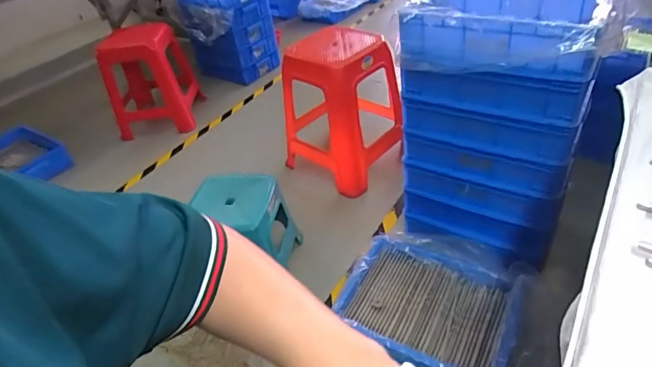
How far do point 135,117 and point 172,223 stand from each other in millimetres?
1979

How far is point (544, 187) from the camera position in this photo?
981mm

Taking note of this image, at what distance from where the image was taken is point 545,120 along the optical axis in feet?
2.88

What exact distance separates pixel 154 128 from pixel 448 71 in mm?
1602

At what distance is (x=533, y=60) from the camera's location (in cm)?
81.0

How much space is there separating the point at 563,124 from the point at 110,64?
195.9cm

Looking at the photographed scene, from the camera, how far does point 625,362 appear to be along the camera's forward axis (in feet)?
1.00

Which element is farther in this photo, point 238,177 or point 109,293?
point 238,177

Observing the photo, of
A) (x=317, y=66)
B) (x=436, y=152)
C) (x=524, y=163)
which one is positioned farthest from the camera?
(x=317, y=66)

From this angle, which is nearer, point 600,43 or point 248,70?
point 600,43

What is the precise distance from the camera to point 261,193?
1.35 meters

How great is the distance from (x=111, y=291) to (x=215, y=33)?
7.223 ft

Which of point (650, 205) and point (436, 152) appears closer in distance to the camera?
point (650, 205)

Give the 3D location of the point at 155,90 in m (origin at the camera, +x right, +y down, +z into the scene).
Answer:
(-0.941, -0.514, 2.409)

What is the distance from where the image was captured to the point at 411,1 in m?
1.02

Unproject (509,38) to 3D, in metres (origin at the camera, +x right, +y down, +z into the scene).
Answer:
(0.364, -0.288, 0.852)

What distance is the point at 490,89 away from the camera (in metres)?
0.91

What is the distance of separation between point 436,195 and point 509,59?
0.45 meters

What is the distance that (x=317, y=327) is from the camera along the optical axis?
0.29 m

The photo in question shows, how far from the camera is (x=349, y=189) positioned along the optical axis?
154.6cm

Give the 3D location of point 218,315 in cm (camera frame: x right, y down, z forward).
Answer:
(-7.9, 9.7, 32.8)

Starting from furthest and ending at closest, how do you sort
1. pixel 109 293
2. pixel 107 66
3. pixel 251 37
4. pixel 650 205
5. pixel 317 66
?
pixel 251 37, pixel 107 66, pixel 317 66, pixel 650 205, pixel 109 293

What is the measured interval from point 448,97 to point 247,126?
1.33 metres
